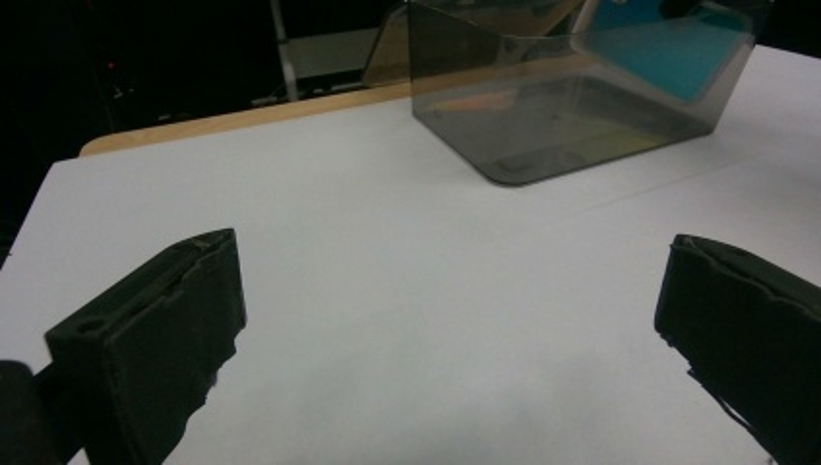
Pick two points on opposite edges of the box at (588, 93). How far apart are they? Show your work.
Actual size ≈ 25.7 cm
Edge pixels: (411, 93), (730, 93)
Apparent size = 730 - 411 = 319 px
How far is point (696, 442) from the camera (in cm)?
15.6
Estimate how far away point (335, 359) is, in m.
0.190
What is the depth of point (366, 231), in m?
0.264
